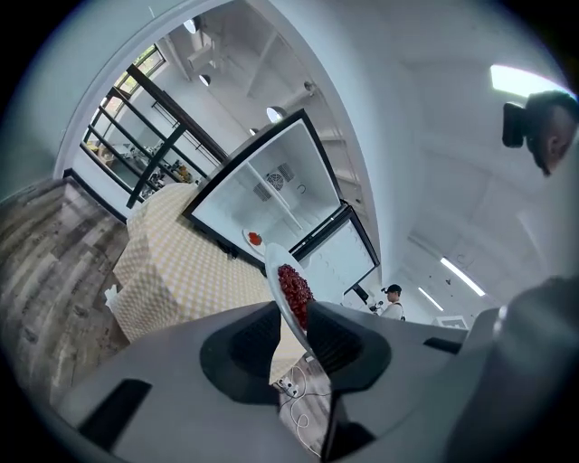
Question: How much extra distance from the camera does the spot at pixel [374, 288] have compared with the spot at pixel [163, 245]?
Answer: 445.5 centimetres

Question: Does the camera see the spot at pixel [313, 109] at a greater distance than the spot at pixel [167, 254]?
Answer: Yep

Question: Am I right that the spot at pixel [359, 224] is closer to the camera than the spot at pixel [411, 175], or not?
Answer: Yep

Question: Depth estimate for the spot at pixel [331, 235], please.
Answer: 56.3 centimetres

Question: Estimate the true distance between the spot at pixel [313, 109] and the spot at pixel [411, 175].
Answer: 276.2 centimetres

